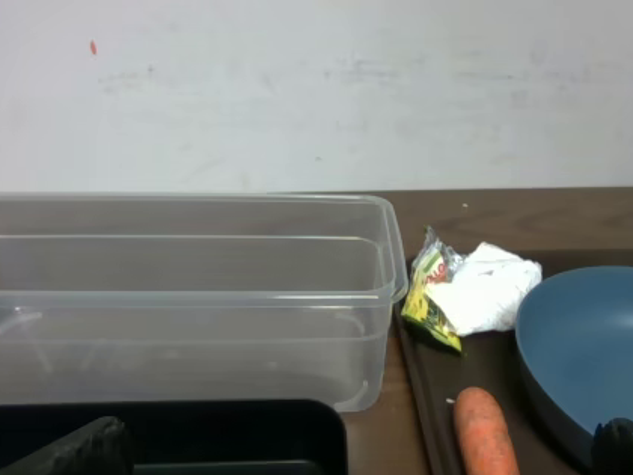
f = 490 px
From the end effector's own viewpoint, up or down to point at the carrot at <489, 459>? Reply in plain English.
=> In my own camera frame, to point at the carrot at <489, 459> I have to go down.
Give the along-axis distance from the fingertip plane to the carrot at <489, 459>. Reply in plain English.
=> Depth-wise, along the approach, the carrot at <489, 459> lies in front of the fingers by 116 millimetres.
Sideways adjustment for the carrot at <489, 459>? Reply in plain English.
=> To line the gripper up with the carrot at <489, 459>, it needs to move 65 millimetres to the right.
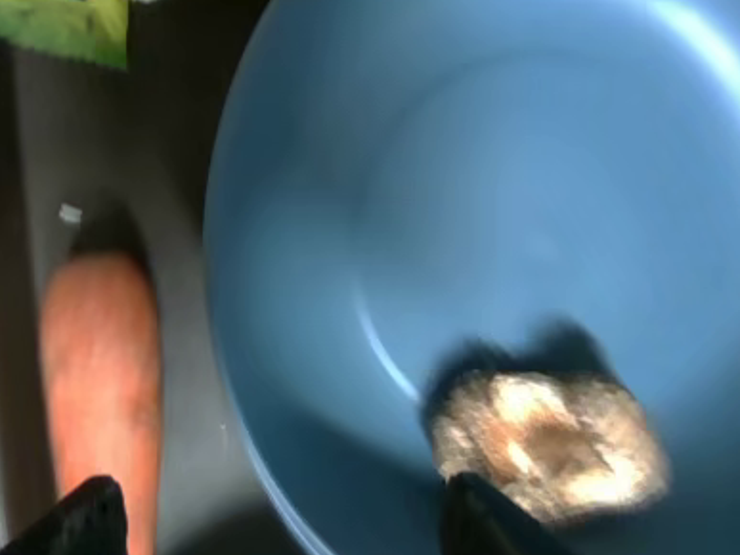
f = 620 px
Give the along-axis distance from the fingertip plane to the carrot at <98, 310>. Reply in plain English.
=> Depth-wise, along the approach, the carrot at <98, 310> lies in front of the fingers by 57 millimetres.
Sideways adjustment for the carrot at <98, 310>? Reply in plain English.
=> To line the gripper up with the carrot at <98, 310>, it needs to move 42 millimetres to the left.
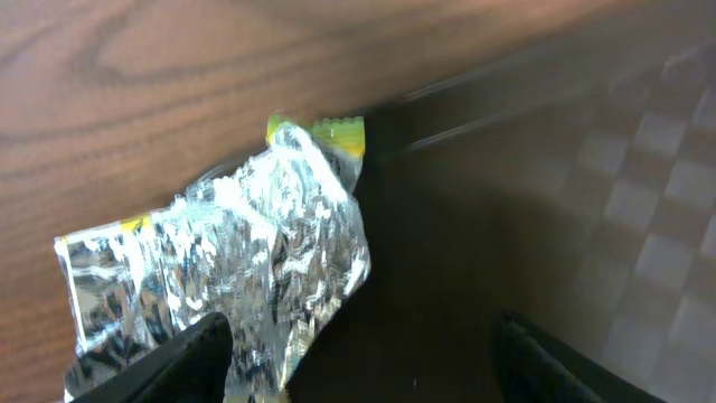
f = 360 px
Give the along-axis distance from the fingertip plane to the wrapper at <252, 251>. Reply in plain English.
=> Depth-wise, along the approach, the wrapper at <252, 251> lies in front of the fingers by 13 millimetres.
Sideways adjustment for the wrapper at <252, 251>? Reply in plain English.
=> To line the gripper up with the wrapper at <252, 251>, it needs to move 29 millimetres to the left.
